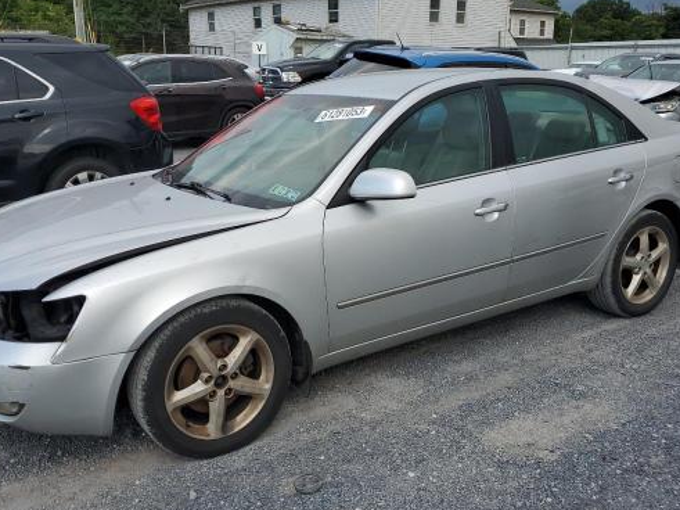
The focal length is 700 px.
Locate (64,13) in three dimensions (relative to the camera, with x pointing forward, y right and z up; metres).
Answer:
(58.08, -23.15, 20.30)

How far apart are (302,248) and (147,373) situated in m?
0.85

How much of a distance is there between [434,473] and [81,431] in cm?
144

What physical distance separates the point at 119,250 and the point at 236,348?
2.07ft

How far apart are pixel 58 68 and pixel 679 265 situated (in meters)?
5.29

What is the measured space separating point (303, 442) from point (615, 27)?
7751 centimetres

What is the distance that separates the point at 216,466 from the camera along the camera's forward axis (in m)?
2.93

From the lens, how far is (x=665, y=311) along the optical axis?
470 centimetres

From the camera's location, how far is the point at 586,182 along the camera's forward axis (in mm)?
4053

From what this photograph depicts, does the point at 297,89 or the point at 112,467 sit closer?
the point at 112,467

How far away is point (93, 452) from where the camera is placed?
3.04 metres

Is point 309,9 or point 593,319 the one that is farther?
point 309,9

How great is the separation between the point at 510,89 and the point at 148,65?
957 centimetres

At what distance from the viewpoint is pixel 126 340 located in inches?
105

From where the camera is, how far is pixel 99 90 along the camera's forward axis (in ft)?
20.8

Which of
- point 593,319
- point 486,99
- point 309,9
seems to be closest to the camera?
point 486,99

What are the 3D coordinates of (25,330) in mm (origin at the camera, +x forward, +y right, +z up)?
(2658, -1209, -290)

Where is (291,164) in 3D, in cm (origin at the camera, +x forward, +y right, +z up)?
(349, -24, 45)

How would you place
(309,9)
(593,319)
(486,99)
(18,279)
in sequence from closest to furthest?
(18,279) → (486,99) → (593,319) → (309,9)

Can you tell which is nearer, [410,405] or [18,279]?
[18,279]

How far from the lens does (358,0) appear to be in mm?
33643

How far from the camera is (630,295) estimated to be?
449 centimetres

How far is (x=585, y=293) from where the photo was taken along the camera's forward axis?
4.71 meters
